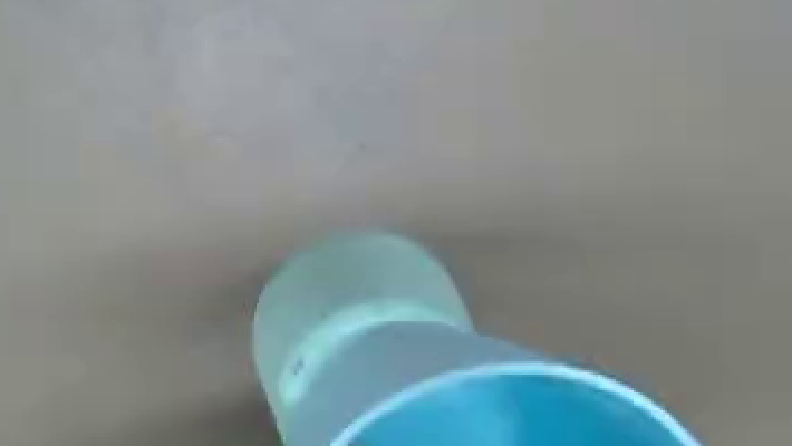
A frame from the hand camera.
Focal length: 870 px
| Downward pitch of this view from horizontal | 81 deg |
